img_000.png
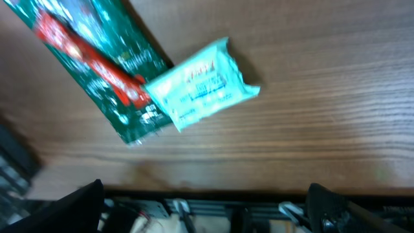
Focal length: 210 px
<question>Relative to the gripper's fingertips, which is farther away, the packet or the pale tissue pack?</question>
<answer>packet</answer>
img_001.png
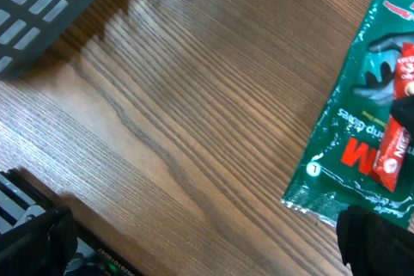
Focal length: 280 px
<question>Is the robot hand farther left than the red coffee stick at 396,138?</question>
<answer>Yes</answer>
